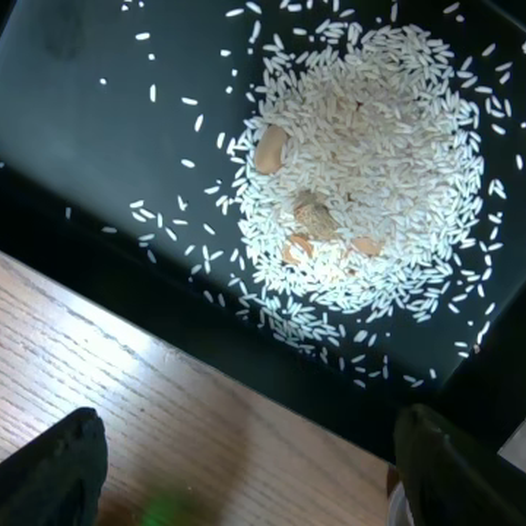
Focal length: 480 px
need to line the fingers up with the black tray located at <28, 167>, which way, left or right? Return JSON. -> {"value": "left"}
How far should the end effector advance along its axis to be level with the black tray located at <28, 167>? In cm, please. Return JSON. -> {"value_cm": 12.8}
